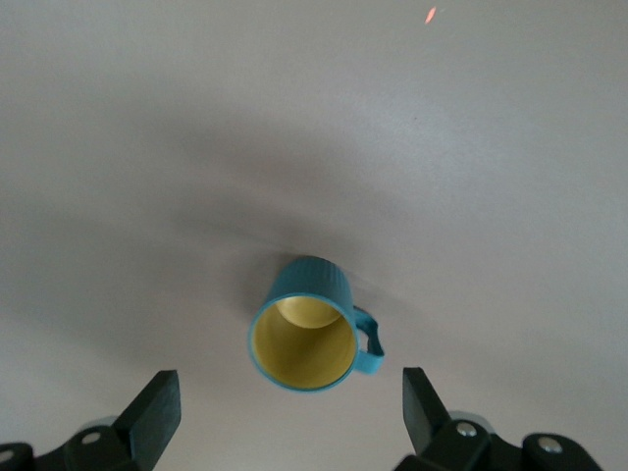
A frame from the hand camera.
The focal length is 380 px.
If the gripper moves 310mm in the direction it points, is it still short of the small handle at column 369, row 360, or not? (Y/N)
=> N
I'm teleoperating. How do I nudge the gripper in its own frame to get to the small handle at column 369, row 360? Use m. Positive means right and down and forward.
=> 0.053, 0.051, 0.125
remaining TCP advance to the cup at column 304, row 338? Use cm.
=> 19.1
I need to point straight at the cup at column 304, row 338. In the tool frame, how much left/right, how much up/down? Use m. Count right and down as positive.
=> 0.001, 0.058
